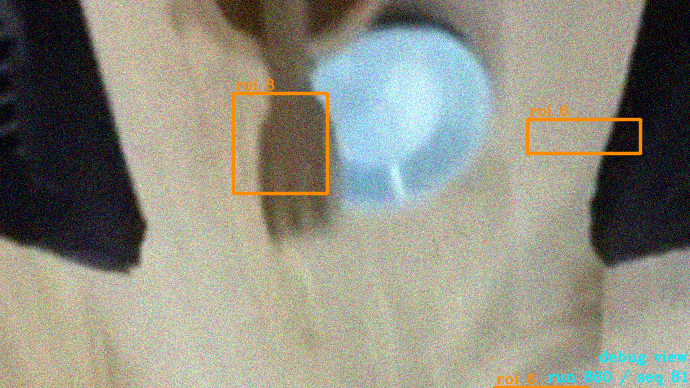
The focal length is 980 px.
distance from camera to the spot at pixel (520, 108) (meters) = 0.393
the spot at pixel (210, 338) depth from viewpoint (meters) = 0.428
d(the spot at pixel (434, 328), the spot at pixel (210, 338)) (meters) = 0.108
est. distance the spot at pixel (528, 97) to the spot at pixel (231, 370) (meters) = 0.181
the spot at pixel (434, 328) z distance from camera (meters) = 0.463
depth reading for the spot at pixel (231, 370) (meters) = 0.446
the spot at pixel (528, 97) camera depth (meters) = 0.391
